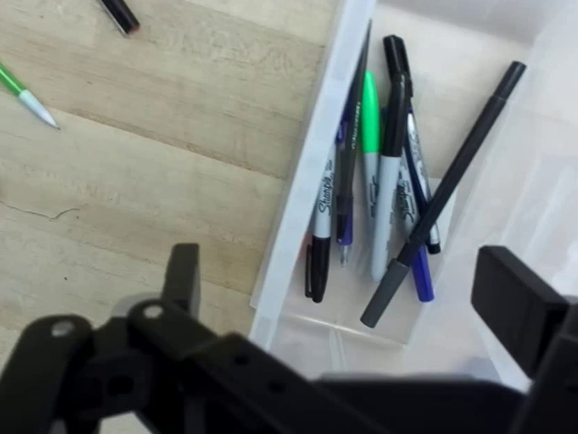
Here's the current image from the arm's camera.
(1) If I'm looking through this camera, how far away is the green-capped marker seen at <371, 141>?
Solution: About 32.8 centimetres
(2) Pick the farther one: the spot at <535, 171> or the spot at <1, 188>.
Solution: The spot at <1, 188>
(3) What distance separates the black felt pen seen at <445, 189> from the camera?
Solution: About 33.5 centimetres
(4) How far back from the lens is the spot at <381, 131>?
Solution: About 33.1 centimetres
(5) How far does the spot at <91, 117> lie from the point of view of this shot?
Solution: About 34.0 centimetres
